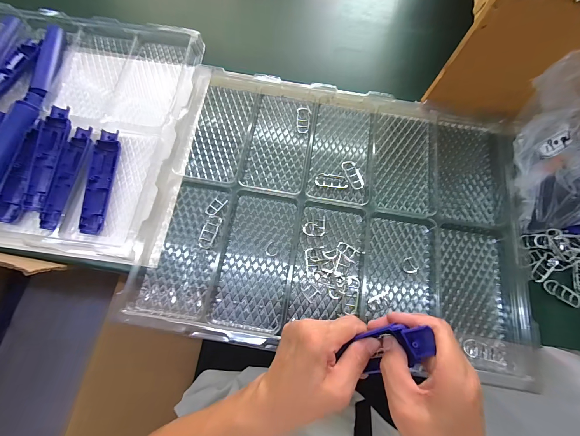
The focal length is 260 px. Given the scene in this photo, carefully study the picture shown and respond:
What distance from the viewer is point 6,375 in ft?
2.043

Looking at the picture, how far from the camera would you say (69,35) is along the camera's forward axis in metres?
0.504

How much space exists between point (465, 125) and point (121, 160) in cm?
59.8

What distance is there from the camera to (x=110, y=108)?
45.9 cm

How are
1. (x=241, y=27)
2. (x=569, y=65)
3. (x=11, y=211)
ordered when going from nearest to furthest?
1. (x=569, y=65)
2. (x=11, y=211)
3. (x=241, y=27)

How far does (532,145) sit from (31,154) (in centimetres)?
77.0

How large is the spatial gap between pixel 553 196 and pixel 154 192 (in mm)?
601

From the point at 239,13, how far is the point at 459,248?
0.808m

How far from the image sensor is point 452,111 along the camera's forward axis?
1.581ft

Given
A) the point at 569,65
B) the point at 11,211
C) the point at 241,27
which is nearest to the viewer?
the point at 569,65

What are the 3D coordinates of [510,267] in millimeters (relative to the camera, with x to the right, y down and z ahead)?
(321, 72, 384)

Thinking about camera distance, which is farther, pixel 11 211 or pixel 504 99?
pixel 504 99

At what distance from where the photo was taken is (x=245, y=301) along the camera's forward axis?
37.3 cm

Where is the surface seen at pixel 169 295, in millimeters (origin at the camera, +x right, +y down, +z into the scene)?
(-170, 109, 371)

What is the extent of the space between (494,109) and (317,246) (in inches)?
15.22

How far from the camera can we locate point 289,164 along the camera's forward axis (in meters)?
0.443

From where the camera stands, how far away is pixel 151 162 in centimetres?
42.0

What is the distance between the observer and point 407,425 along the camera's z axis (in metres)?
0.209

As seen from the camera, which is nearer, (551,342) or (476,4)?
(476,4)

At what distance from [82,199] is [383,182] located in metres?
0.470

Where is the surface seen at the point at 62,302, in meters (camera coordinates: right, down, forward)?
(-0.605, 0.224, 0.700)

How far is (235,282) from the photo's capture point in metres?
0.381

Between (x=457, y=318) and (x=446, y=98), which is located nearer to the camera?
(x=457, y=318)
